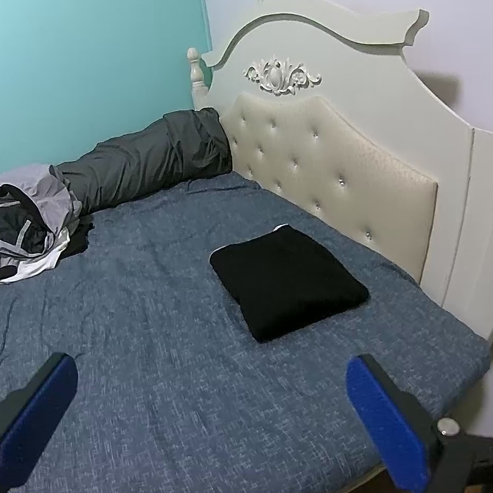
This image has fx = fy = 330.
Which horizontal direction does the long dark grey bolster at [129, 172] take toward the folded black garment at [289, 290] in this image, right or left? right
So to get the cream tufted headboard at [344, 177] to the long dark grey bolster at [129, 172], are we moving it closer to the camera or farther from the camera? farther
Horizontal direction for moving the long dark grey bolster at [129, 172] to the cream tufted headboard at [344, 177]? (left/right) right
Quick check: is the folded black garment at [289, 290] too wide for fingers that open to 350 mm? no
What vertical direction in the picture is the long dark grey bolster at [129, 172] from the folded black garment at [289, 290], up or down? up
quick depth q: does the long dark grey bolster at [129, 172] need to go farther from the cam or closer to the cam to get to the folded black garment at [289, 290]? closer
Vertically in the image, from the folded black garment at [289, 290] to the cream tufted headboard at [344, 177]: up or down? up
